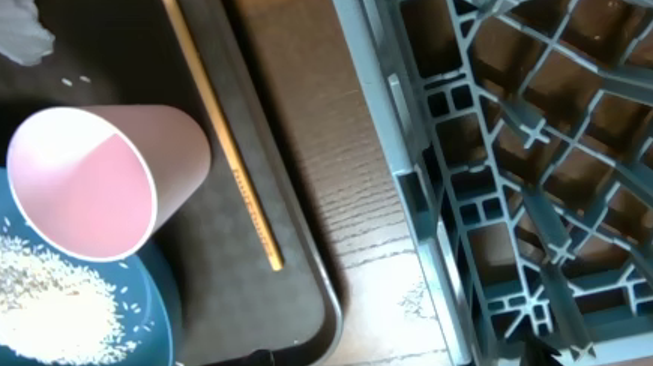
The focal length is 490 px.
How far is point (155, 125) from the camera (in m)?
0.253
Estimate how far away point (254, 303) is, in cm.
34.4
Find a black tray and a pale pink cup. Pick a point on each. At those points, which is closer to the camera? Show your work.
Black tray: pixel (252, 309), depth ≈ 34.5 cm
Pale pink cup: pixel (110, 162), depth ≈ 28.8 cm
Comparison: 28.8 < 34.5
Closer: pale pink cup
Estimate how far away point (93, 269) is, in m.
0.344
